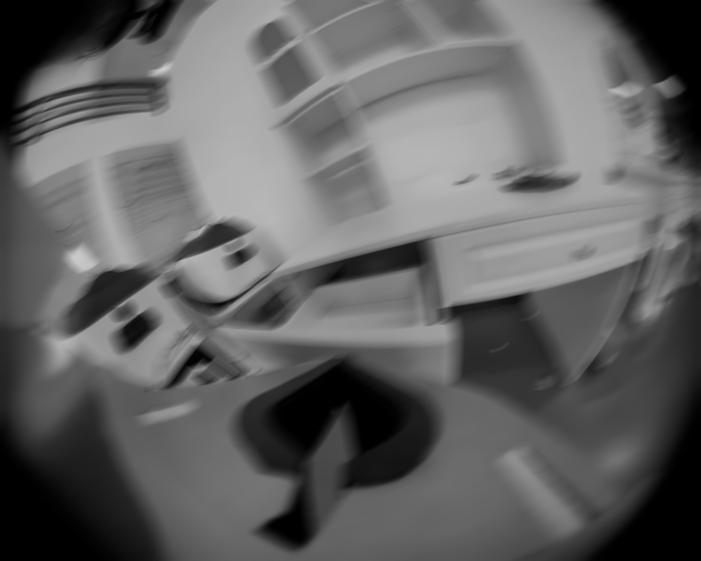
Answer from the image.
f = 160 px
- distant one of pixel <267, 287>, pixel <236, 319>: pixel <267, 287>
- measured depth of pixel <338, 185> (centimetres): 79.2
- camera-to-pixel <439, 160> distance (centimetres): 57.5
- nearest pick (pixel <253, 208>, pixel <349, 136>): pixel <349, 136>
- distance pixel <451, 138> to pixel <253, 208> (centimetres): 124.1
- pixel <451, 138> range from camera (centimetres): 50.8
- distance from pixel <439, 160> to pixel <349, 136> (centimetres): 43.0
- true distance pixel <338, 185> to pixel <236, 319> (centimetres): 77.9
